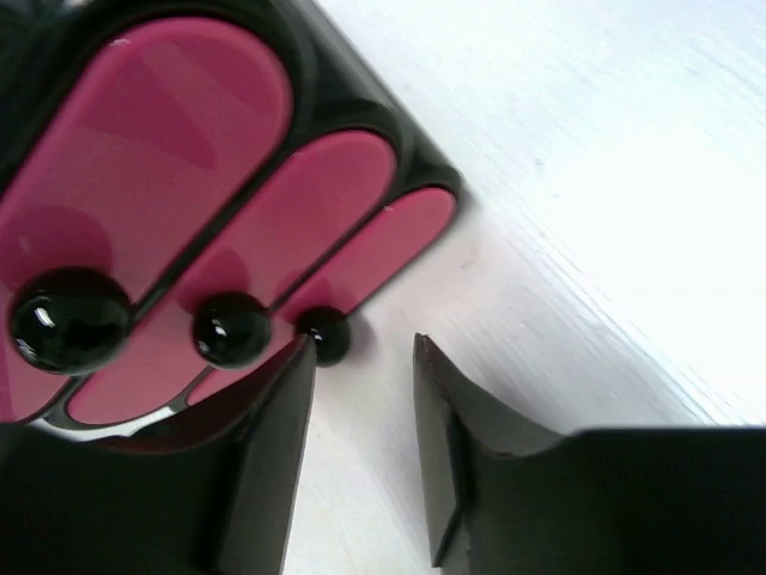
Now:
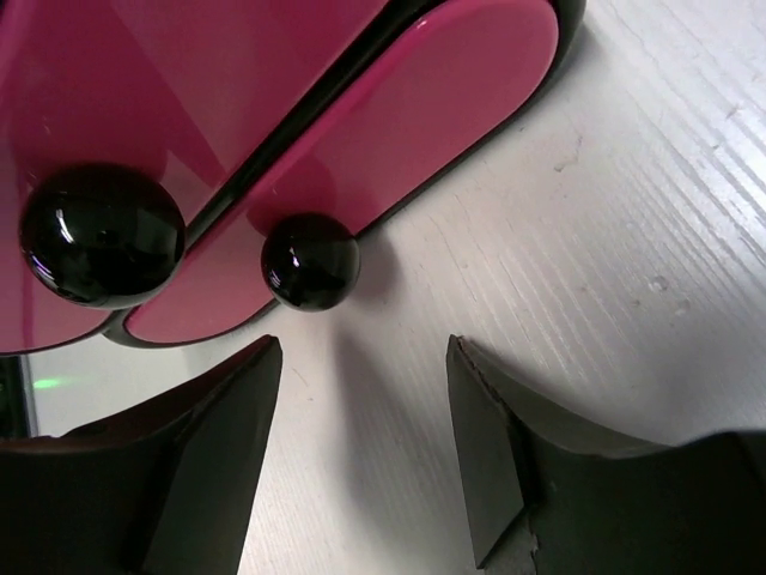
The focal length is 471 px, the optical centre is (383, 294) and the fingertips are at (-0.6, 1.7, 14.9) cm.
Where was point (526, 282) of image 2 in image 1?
[454, 333]
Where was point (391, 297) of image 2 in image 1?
[372, 355]
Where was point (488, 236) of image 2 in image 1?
[429, 309]
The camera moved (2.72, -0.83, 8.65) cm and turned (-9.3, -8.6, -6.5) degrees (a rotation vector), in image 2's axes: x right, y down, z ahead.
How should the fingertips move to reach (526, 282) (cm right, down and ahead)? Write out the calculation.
In image 1: (454, 333)
Lens distortion: small
Corrected for the turn = (454, 333) rotated by (9.3, 8.6, 6.5) degrees = (528, 269)
Shift in y = 269 - 282 = -13 px
Pixels from centre = 269 - 294 = -25 px
Depth = (focal length * move down - pixels from centre * move ahead) / shift = (471 * (-0.83) - (-25) * 8.65) / (-13) = (-390.93 - (-216.25)) / (-13) = -174.68 / (-13) = 13.4 cm
Right of the camera = (x - centre x) * depth / focal length = (526 - 383) * 13.4 / 471 = 4.1 cm
Down from the camera = (y - centre y) * depth / focal length = (282 - 294) * 13.4 / 471 = -0.3 cm
From the fingertips = (right, down, depth) - fingertips = (4.1, -0.3, 13.4) - (-0.6, 1.7, 14.9) = (4.7, -2.0, -1.5) cm
Is that point where the fingertips would close? no
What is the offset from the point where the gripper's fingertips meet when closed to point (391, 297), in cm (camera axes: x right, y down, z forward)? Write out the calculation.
In image 1: (372, 355)
Lens distortion: small
Corrected for the turn = (372, 355) rotated by (9.3, 8.6, 6.5) degrees = (440, 281)
Shift in x = 440 - 391 = 49 px
Pixels from centre = 440 - 383 = 57 px
Depth = (focal length * move right - pixels from centre * move ahead) / shift = (471 * 2.72 - 57 * 8.65) / 49 = (1281.12 - 493.05) / 49 = 788.07 / 49 = 16.1 cm
Right of the camera = (x - centre x) * depth / focal length = (391 - 383) * 16.1 / 471 = 0.3 cm
Down from the camera = (y - centre y) * depth / focal length = (297 - 294) * 16.1 / 471 = 0.1 cm
From the fingertips = (right, down, depth) - fingertips = (0.3, 0.1, 16.1) - (-0.6, 1.7, 14.9) = (0.9, -1.6, 1.2) cm
Is that point where the fingertips would close? no
